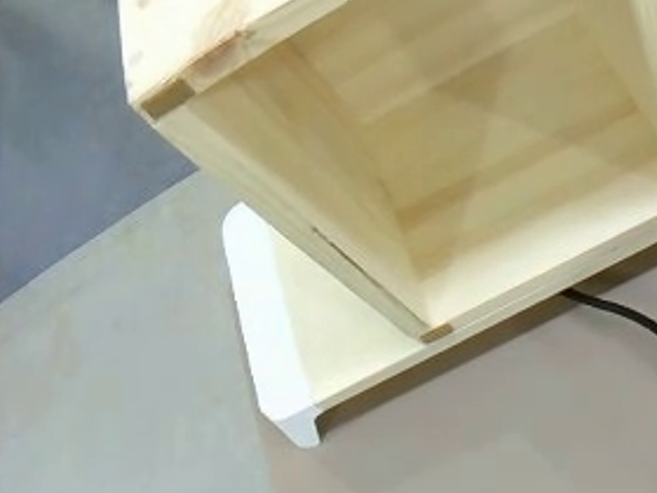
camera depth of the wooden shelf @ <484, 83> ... 58.9 cm.
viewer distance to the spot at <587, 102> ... 54.6 cm.
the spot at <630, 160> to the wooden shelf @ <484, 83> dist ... 12.7 cm.
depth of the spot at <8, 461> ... 201.4 cm.
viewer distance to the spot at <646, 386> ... 50.8 cm.
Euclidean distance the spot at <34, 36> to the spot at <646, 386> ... 280.0 cm.
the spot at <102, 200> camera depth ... 223.4 cm.
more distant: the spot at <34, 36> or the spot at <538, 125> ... The spot at <34, 36>.
